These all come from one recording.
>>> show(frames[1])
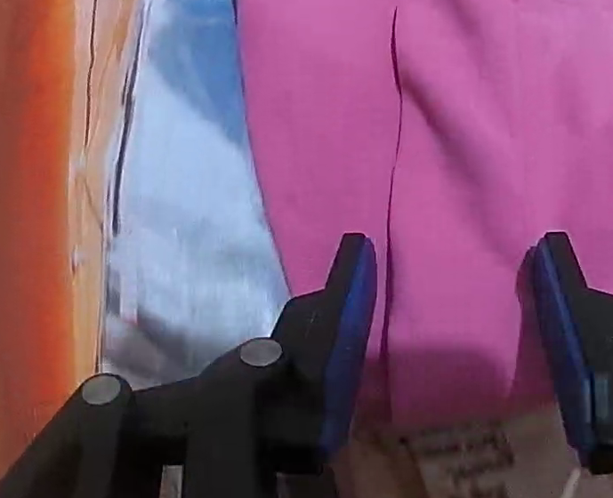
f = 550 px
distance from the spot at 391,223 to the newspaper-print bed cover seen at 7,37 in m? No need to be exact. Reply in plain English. I get 0.19 m.
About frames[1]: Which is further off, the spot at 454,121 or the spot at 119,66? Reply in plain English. The spot at 119,66 is the more distant one.
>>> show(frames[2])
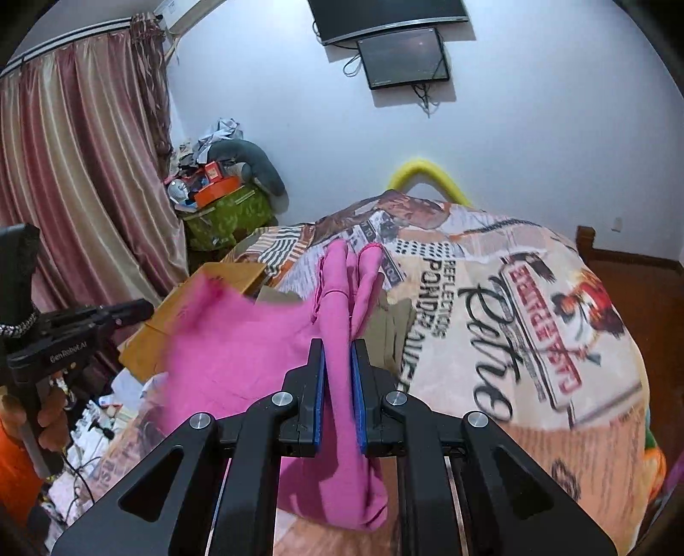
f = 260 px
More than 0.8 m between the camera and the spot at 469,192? Yes.
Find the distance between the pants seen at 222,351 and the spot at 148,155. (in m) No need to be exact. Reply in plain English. Just about 1.91 m.
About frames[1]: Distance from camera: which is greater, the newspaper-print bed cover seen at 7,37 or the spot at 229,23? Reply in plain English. Looks like the newspaper-print bed cover seen at 7,37.
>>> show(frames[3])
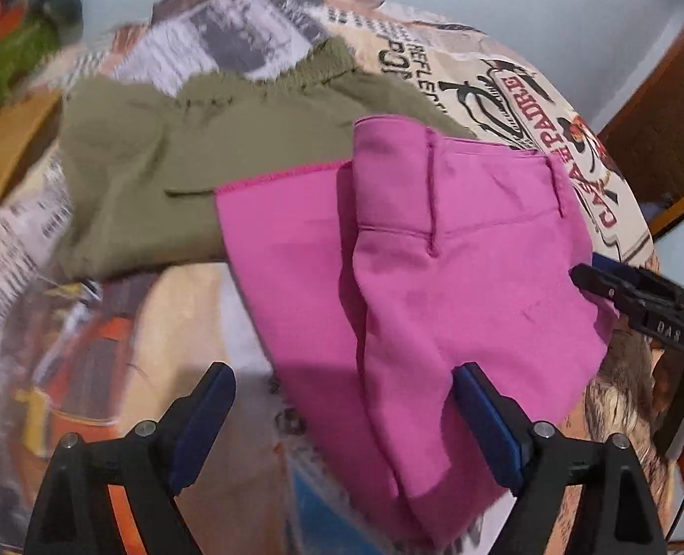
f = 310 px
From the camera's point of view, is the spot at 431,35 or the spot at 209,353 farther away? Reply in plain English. Farther: the spot at 431,35
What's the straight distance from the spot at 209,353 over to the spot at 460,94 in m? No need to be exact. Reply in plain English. About 0.38 m, straight-line.
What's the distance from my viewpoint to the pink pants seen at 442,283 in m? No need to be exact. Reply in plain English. It's about 0.12 m away.
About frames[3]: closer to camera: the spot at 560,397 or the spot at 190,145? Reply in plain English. The spot at 560,397 is closest.
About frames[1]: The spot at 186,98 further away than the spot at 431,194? Yes.
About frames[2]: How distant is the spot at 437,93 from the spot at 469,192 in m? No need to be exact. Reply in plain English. Approximately 0.55 m.
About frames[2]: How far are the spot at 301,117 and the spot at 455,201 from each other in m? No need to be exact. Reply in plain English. Just about 0.98 m.
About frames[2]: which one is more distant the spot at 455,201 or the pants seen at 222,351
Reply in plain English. The spot at 455,201 is further away.
